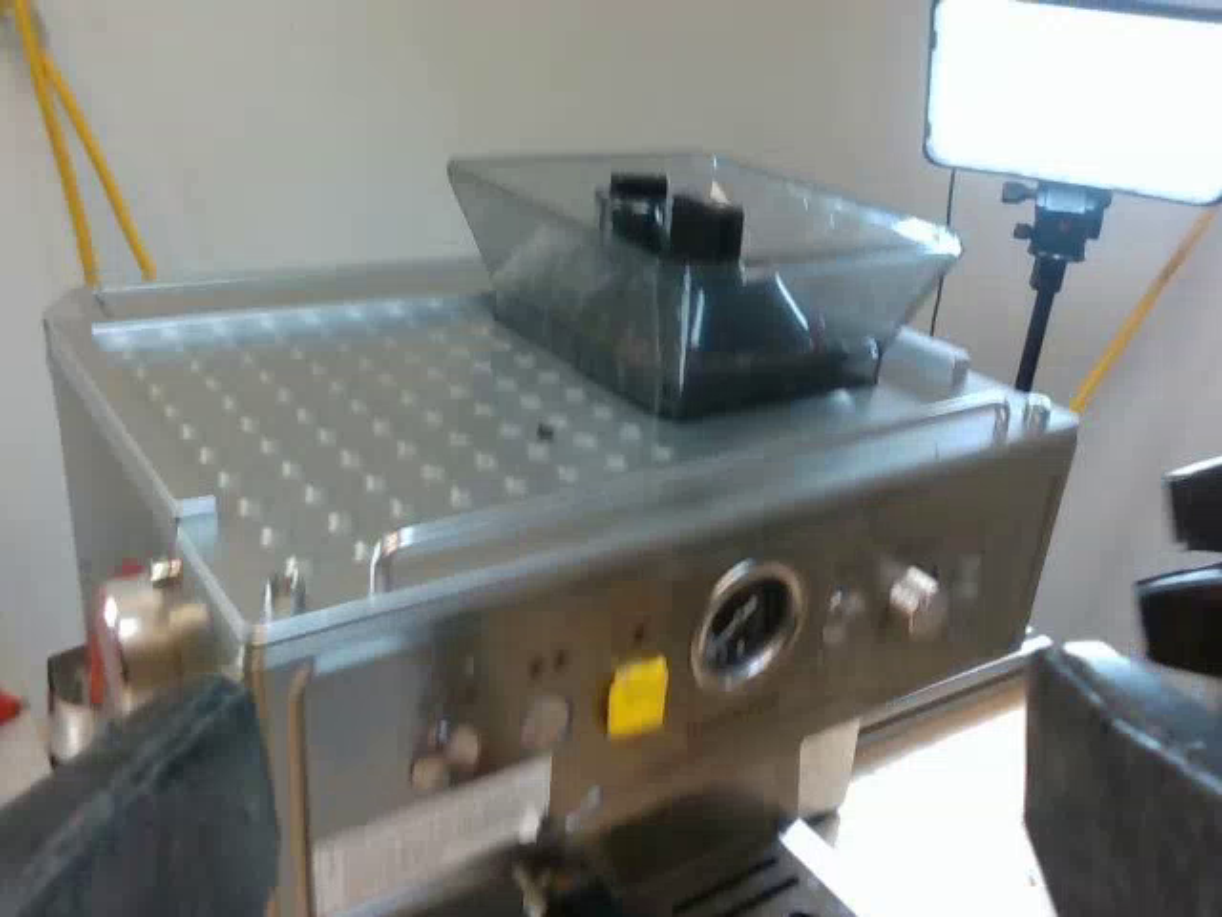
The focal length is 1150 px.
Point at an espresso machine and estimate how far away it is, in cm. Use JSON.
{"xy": [562, 535], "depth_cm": 30.8}
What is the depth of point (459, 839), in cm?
31.3
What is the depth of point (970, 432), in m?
0.399
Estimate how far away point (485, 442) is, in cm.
35.7
